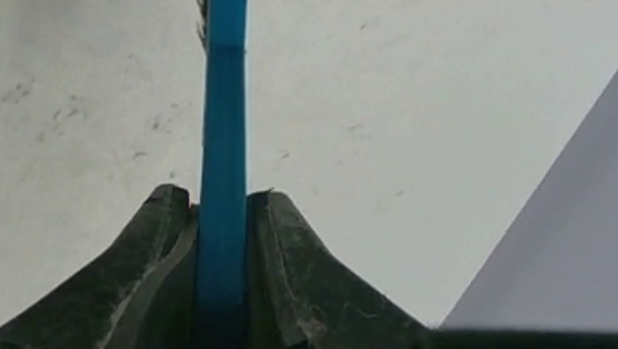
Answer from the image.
[request] From this vantage point, how far off is the spot at pixel <542, 137>, in centimeters?
[reply] 63.3 cm
[request] The spot at pixel <609, 59> — depth, in centimeters?
[reply] 60.2 cm
[request] How far does the camera sit from the spot at pixel <440, 102>, in centimeters?
[reply] 52.3 cm
[request] How long would a straight line from the spot at pixel <542, 137> to the spot at pixel <518, 49> be, in centimeters?
[reply] 12.3 cm
[request] Say the depth of the spot at pixel <518, 49>. I need it in centimeters.
[reply] 53.0 cm
[request] Please tell me the depth of the spot at pixel <342, 166> as seen from the camera. I need it in centimeters.
[reply] 51.6 cm
[request] The spot at pixel <380, 259> is less than 100 cm from camera, true? (yes/no)
[reply] yes
[request] Tell me the distance from the viewpoint to the spot at pixel <17, 155>. I need it in centimeters.
[reply] 36.5 cm
